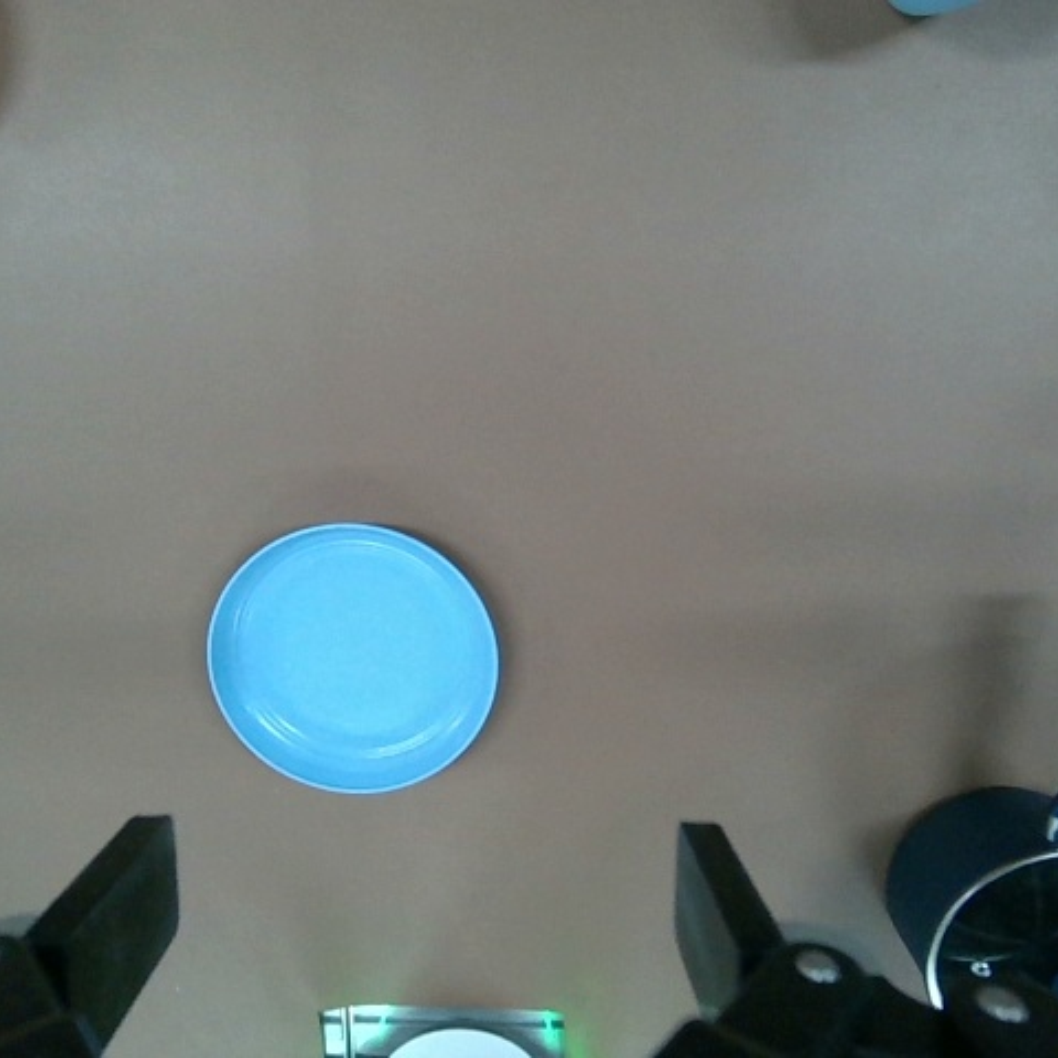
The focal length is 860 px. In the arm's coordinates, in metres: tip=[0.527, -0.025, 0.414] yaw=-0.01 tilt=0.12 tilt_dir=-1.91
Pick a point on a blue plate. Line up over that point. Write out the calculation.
Blue plate: at (351, 657)
Going straight down, the gripper lands at: (492, 476)
Gap right in the image ≈ -0.101 m
Gap up in the image ≈ -0.127 m
Image right, in the arm's axes = (cos(yaw), sin(yaw)) = (cos(-0.01), sin(-0.01)) = (1.000, -0.010)
Image up, in the arm's axes = (-sin(yaw), cos(yaw)) = (0.010, 1.000)
Move = gap right × image right + gap up × image up = -0.101 × (1.000, -0.010) + (-0.127) × (0.010, 1.000) = (-0.102, -0.126) m
New position = tip + move = (0.527, -0.025) + (-0.102, -0.126) = (0.425, -0.151) m
Length of the move = √((-0.102)² + (-0.126)²) = 0.162 m
Lined up already (within 0.02 m)? 0.162 ≥ 0.02, so no
